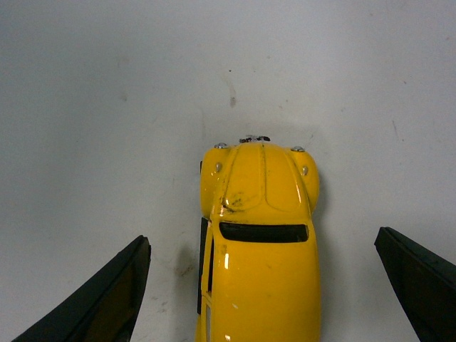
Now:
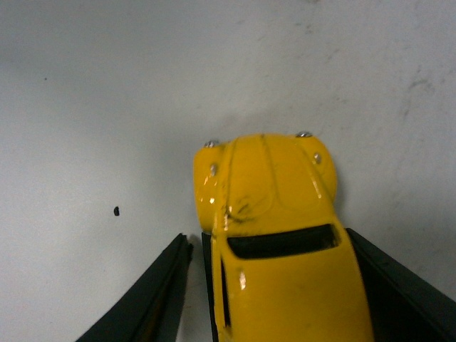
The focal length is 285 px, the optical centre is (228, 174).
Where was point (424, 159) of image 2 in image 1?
out of view
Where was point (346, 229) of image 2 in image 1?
on the gripper
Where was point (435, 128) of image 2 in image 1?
out of view
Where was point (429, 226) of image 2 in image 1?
out of view
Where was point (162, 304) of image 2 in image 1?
on the gripper
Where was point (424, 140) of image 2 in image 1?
out of view
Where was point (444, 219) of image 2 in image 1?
out of view
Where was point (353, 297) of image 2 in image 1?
on the gripper
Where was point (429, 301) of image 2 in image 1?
on the gripper
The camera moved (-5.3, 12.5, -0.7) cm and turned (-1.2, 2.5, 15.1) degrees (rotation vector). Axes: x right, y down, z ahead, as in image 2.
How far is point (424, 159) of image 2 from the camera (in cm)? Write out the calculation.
Match in image 1: out of view, so can't triangulate
Estimated depth ≈ 11.7 cm
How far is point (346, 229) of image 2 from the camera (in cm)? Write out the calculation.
Match in image 1: it moves with the camera, so can't triangulate
Estimated depth ≈ 9.6 cm
